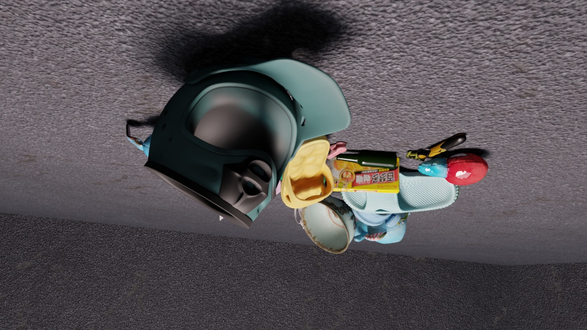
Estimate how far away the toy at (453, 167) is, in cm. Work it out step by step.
Edge pixels: (418, 169), (488, 169)
Real span ≈ 14.1 cm
Span in pixels = 488 − 418 = 70 px
Focal length ≈ 420 px
Depth = focal length × real span ÷ span in pixels = 420 × 14.1 ÷ 70 = 84.6 cm
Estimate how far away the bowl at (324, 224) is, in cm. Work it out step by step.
Edge pixels: (331, 195), (331, 253)
Real span ≈ 15.4 cm
Span in pixels = 253 − 195 = 58 px
Depth = focal length × real span ÷ span in pixels = 420 × 15.4 ÷ 58 = 111.5 cm
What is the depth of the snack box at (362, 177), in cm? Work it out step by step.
Edge pixels: (332, 175), (398, 177)
Real span ≈ 14.4 cm
Span in pixels = √((398 − 332)² + (177 − 175)²) = 66 px
Depth = focal length × real span ÷ span in pixels = 420 × 14.4 ÷ 66 = 91.6 cm
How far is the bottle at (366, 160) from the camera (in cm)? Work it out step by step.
Edge pixels: (335, 156), (397, 161)
Real span ≈ 12.9 cm
Span in pixels = √((397 − 335)² + (161 − 156)²) = 62 px
Depth = focal length × real span ÷ span in pixels = 420 × 12.9 ÷ 62 = 87.4 cm
